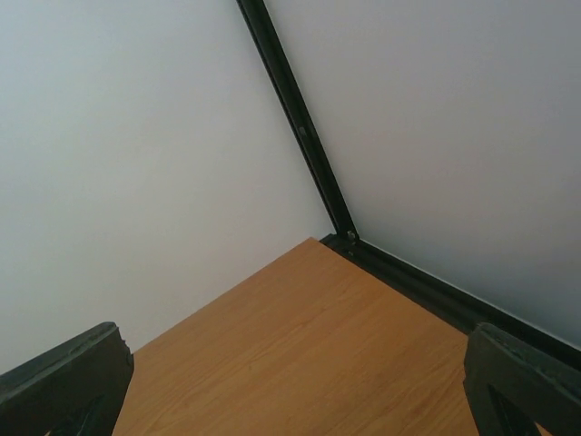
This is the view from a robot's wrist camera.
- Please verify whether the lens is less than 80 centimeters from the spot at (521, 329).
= Yes
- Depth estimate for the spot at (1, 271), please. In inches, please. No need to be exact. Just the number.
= 19
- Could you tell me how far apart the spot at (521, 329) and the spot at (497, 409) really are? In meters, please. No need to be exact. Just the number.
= 0.35
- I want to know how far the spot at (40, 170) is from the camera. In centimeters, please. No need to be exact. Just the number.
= 48
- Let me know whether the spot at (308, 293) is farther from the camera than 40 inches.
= No
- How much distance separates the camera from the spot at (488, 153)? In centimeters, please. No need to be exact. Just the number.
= 32
